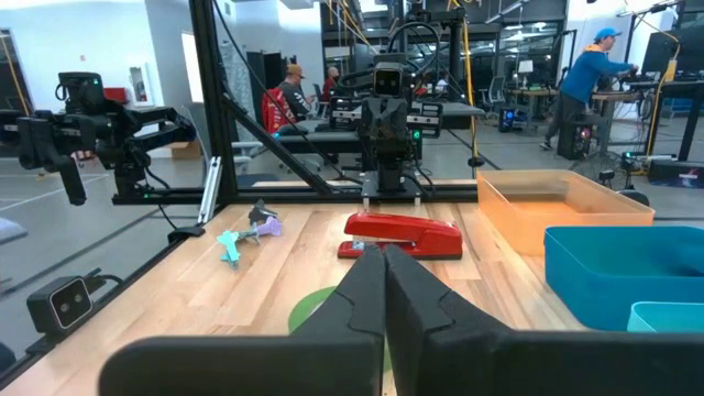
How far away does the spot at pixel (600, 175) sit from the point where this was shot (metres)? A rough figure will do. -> 2.41
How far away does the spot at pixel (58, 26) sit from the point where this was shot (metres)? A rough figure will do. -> 4.19
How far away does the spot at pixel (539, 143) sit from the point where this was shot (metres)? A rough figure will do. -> 4.92
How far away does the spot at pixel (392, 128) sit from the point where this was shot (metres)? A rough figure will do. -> 0.55
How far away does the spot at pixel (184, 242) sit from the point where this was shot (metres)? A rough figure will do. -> 0.61
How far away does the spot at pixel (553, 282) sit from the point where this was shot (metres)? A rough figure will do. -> 0.43
